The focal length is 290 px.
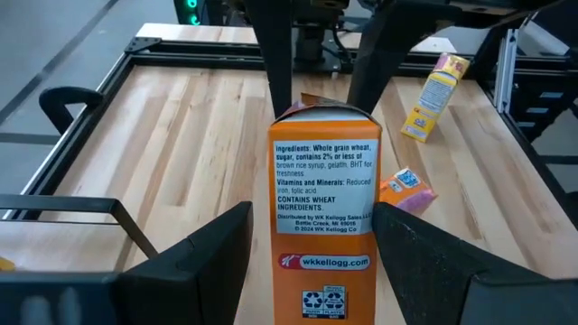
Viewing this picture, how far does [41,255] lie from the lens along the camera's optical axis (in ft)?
0.659

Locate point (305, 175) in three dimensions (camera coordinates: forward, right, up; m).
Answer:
(0.105, 0.005, -0.004)

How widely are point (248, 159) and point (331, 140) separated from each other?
36.6 cm

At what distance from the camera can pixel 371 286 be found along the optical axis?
11.3cm

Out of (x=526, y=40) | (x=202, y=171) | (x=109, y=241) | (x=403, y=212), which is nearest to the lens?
(x=403, y=212)

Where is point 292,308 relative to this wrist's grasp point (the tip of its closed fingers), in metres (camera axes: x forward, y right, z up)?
(0.008, -0.010, -0.039)

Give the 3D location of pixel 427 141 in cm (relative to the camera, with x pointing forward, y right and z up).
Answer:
(50.1, 23.5, 4.1)

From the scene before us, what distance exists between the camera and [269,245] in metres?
0.369

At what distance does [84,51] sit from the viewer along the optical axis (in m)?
2.241

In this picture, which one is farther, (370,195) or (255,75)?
(255,75)

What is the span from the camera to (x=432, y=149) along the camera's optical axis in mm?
488

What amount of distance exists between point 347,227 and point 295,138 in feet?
0.124

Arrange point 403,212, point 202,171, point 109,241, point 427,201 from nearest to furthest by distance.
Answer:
point 403,212
point 109,241
point 427,201
point 202,171

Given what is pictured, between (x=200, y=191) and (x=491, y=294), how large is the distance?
1.311 ft

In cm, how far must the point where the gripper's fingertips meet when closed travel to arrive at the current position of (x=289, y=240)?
1.4

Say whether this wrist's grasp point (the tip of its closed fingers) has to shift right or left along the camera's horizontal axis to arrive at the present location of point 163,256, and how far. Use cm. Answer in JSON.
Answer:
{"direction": "left", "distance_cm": 3.8}

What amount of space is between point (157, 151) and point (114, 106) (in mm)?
149

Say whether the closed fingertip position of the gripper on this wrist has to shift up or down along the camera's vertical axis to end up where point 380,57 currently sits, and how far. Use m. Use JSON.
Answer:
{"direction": "up", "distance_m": 0.069}

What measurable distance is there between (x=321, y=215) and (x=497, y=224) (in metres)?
0.407

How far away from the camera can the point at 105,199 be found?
0.639 ft

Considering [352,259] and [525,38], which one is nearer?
[352,259]

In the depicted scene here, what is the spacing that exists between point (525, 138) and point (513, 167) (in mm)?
86

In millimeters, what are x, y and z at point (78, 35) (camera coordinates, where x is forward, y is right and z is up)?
(2388, -1757, 1069)

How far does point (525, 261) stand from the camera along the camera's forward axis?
0.369m

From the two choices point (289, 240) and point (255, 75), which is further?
point (255, 75)

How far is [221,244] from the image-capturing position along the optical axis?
0.072m

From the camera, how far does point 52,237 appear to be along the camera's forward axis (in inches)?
8.22
